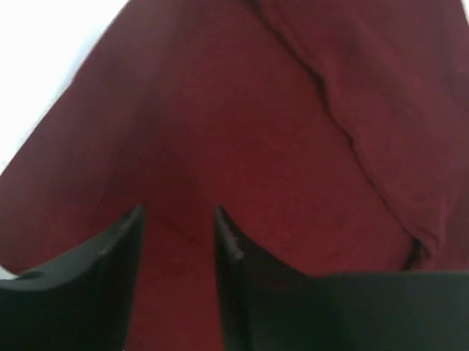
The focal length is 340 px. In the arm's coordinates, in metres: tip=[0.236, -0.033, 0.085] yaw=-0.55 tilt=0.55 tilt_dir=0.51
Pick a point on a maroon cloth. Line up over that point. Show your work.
Maroon cloth: at (289, 92)
Going straight down, the gripper lands at: (147, 154)
Error right in the picture ~ 0.095 m
Error up in the picture ~ 0.034 m
Picture right, in the arm's axes = (cos(yaw), sin(yaw)) = (cos(-0.55), sin(-0.55)) = (0.853, -0.523)
Picture up, in the arm's axes = (-sin(yaw), cos(yaw)) = (0.523, 0.853)
Move = error right * picture right + error up * picture up = 0.095 * (0.853, -0.523) + 0.034 * (0.523, 0.853) = (0.099, -0.021) m
Target = tip + move = (0.236, -0.033) + (0.099, -0.021) = (0.335, -0.054) m
Length of the move = sqrt(0.099**2 + (-0.021)**2) = 0.101 m
Lined up to begin with (within 0.02 m)? 0.101 >= 0.02, so no
